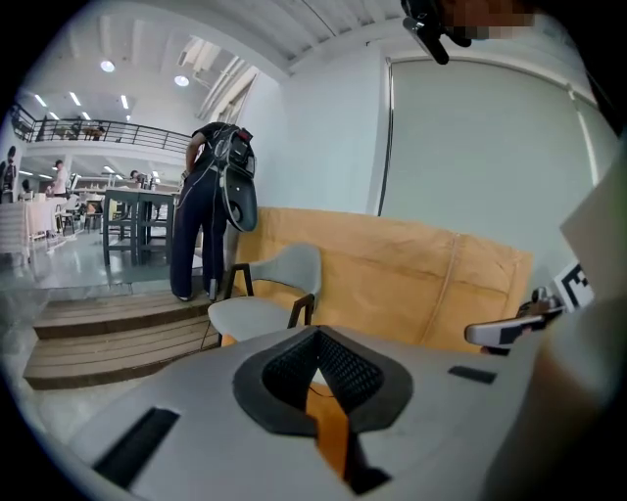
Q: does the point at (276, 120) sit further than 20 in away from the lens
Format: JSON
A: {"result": true}
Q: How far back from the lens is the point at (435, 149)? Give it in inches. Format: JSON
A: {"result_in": 26.1}
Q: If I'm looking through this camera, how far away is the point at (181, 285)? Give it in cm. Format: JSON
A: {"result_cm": 83.1}
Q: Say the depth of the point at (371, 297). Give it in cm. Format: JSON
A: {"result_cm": 69.5}
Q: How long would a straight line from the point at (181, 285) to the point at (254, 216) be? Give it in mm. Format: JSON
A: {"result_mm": 735}
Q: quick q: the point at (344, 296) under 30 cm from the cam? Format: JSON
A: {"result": false}
